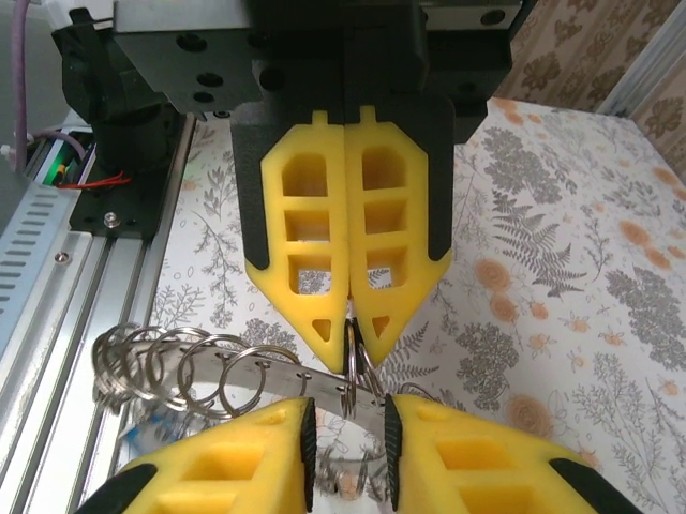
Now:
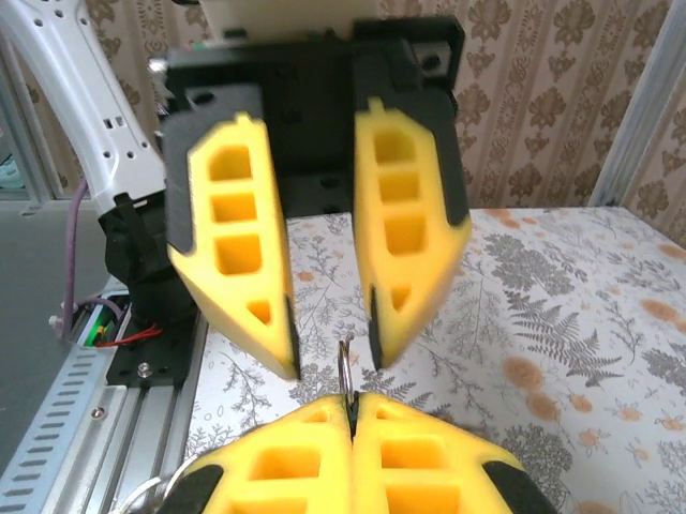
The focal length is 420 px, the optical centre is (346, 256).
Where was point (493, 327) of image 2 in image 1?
[474, 226]
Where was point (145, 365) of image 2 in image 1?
[111, 215]
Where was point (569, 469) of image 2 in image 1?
[514, 366]
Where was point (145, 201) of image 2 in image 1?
[109, 23]
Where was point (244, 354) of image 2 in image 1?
[219, 218]
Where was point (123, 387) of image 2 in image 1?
[88, 234]
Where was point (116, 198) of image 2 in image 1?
[72, 14]
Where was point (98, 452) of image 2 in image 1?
[63, 296]
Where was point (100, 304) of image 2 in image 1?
[60, 139]
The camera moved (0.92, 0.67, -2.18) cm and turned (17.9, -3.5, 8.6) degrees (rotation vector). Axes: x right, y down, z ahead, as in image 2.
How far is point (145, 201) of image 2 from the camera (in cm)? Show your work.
Match in image 1: (109, 23)
Lens distortion: small
Corrected for the turn = (109, 23) rotated by (-17.9, 3.5, -8.6) degrees = (144, 207)
Parallax in y = 207 - 201 = 6 px, too small to triangulate
Estimated depth ~ 37.2 cm
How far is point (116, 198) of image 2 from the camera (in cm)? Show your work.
Match in image 1: (72, 14)
Lens distortion: small
Corrected for the turn = (72, 14) rotated by (-17.9, 3.5, -8.6) degrees = (113, 206)
Parallax in y = 206 - 198 = 8 px, too small to triangulate
Estimated depth ~ 35.3 cm
